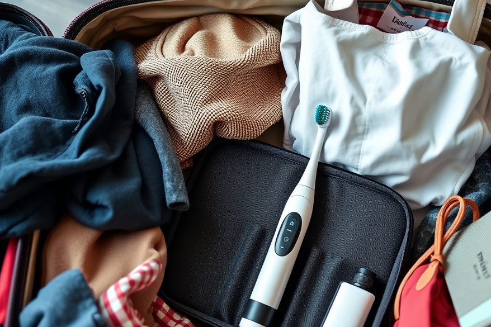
I'd like to know the width of the paper tag. A rough figure will do.
Answer:
0.03 meters
Estimate the real-world distance between the white travel bottle at (346, 316) and the electric toothbrush at (285, 240). A rough figure will do.
Answer:
0.10 meters
Depth to the paper tag, please. A rough figure will do.
Answer:
0.90 meters
Give the depth of the white travel bottle relative to the camera. A rough figure will do.
Answer:
0.82 meters
